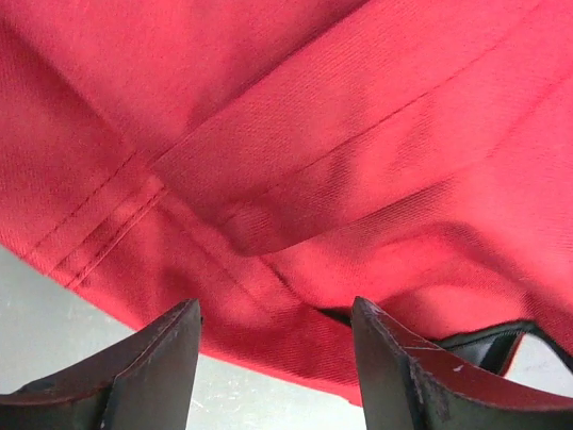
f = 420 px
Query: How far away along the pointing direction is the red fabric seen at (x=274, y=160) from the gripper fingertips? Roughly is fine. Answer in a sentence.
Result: Along the tool axis, the red fabric sits beyond the tool tip by 2 cm.
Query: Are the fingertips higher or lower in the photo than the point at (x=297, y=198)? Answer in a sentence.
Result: In the photo, the fingertips appear lower than the point at (x=297, y=198).
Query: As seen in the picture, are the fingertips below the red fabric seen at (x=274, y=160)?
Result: Yes.
